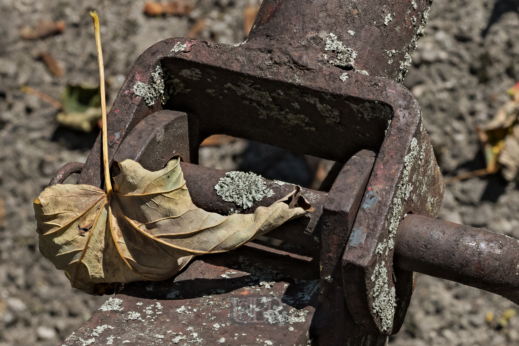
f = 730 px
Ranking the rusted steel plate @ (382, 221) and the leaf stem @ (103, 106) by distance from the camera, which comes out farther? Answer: Checking the rusted steel plate @ (382, 221) against the leaf stem @ (103, 106), the farther from the camera turns out to be the leaf stem.
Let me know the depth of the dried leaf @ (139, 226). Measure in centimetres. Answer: The dried leaf @ (139, 226) has a depth from the camera of 29.3 cm.
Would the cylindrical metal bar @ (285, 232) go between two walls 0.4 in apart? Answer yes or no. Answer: No
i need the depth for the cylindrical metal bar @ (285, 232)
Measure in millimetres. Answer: Seen from the camera, the cylindrical metal bar @ (285, 232) lies at a depth of 304 mm.
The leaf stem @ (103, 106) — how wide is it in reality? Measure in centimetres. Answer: In reality, the leaf stem @ (103, 106) is 0.2 cm wide.
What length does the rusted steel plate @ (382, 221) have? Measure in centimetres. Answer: At full length, the rusted steel plate @ (382, 221) measures close to 8.8 cm.
